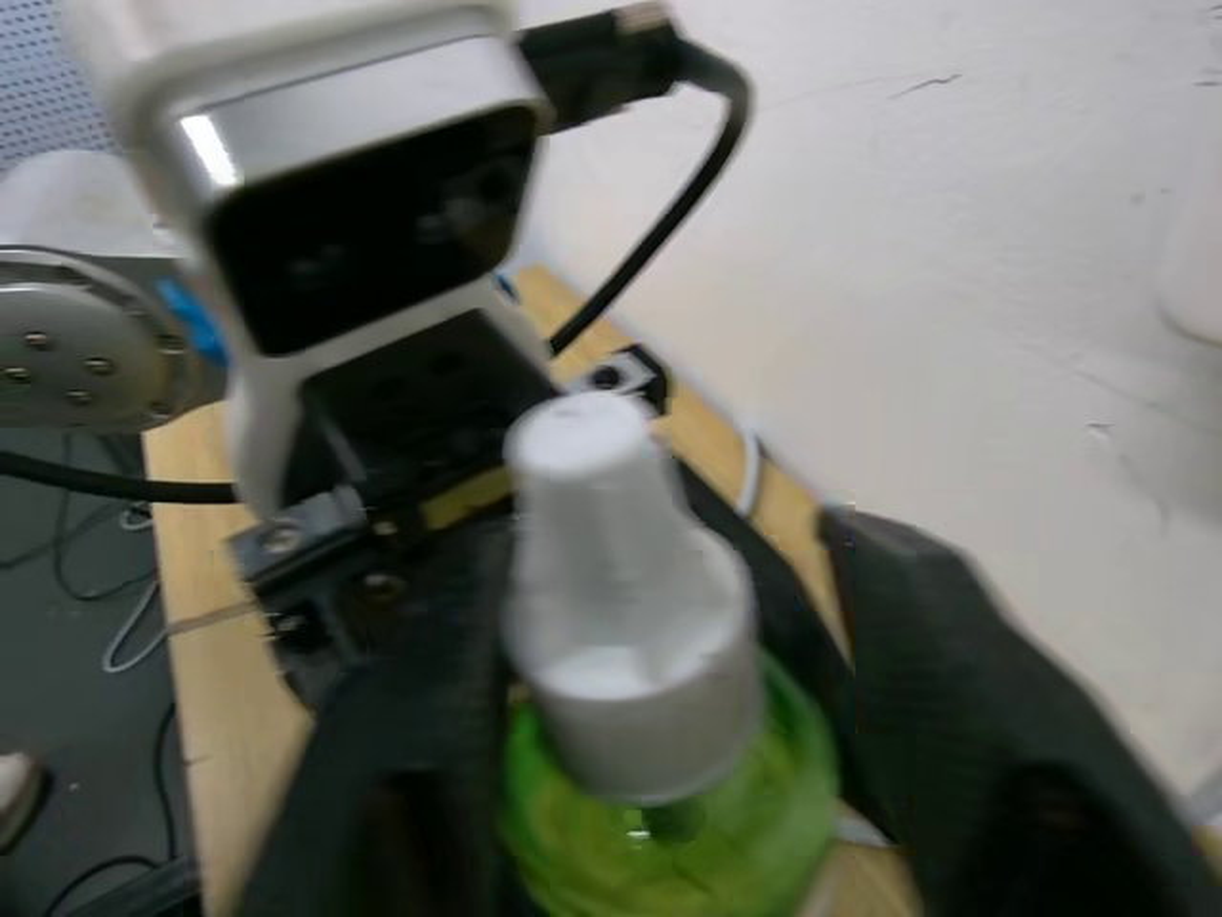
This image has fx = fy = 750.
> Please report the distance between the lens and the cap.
The cap sits about 2.9 inches away.
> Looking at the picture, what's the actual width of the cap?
1.0 inches wide.
